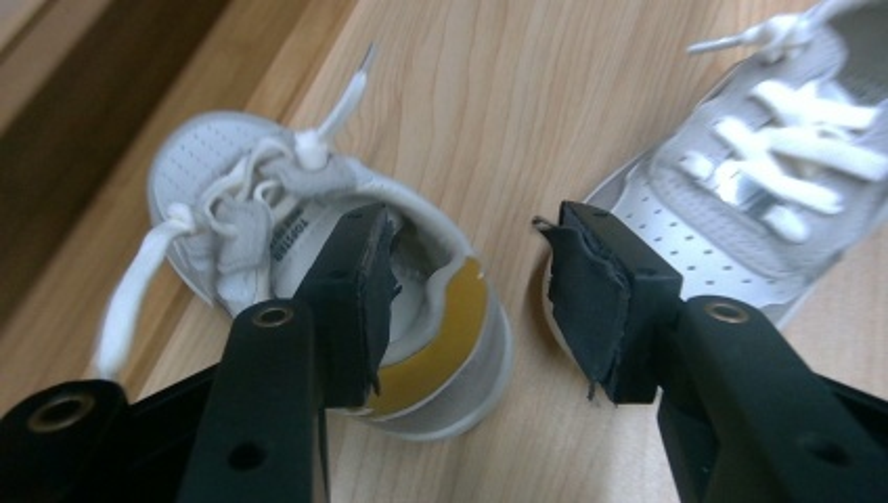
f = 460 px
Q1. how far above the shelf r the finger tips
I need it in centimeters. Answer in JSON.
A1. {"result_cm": 7.3}

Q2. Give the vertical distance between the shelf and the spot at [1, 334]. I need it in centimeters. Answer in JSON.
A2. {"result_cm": 0.0}

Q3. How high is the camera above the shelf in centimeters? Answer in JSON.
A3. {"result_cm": 17.1}

